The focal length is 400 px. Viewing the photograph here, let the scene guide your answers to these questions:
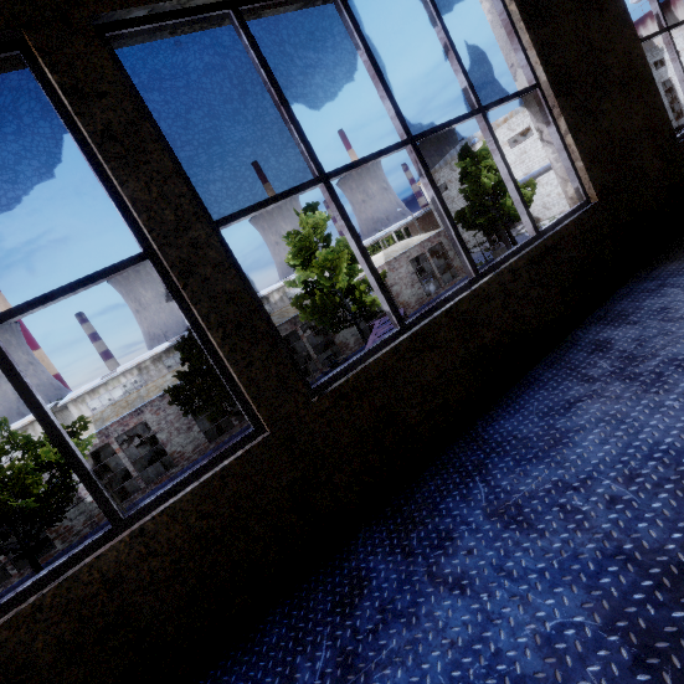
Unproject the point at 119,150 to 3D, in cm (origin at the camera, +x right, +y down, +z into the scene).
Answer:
(-129, -111, 228)

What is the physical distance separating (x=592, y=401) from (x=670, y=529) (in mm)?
1156

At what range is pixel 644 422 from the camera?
2291 millimetres

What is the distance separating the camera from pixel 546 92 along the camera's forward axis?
4041mm

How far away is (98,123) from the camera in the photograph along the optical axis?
2.24 m

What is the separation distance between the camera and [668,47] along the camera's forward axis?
17.4 feet

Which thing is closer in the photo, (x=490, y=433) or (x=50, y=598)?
(x=50, y=598)

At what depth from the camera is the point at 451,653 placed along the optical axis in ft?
5.43

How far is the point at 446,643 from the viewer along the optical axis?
5.59 feet

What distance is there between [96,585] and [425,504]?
193 cm

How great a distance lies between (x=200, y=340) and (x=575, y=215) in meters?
3.85

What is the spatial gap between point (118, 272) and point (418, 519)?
236 centimetres

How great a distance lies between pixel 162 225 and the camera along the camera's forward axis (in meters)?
2.35

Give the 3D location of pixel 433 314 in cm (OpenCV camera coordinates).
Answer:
(74, -22, 323)

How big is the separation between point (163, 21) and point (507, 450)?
3572mm

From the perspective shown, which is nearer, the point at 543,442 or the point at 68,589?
the point at 68,589

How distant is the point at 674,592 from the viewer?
4.77 ft

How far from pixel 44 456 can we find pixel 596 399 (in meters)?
18.3

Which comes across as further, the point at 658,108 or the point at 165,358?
the point at 165,358

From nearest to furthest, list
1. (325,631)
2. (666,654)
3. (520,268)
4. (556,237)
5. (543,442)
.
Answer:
(666,654)
(325,631)
(543,442)
(520,268)
(556,237)

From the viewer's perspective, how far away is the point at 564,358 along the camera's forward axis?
11.4ft

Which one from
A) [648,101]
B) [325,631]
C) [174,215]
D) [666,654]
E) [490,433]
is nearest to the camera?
[666,654]

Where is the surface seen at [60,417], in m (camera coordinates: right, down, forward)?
(-31.94, 8.58, 44.60)
